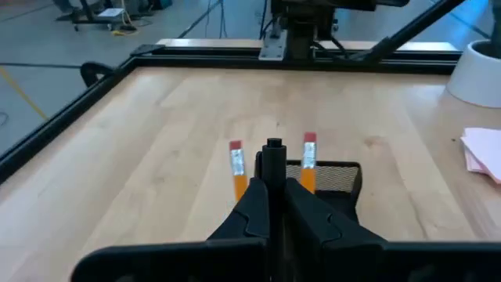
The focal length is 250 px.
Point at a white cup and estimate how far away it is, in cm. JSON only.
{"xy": [477, 74], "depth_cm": 38.3}
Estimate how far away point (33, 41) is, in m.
3.399
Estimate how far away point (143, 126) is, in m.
0.396
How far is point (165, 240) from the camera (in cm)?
25.0
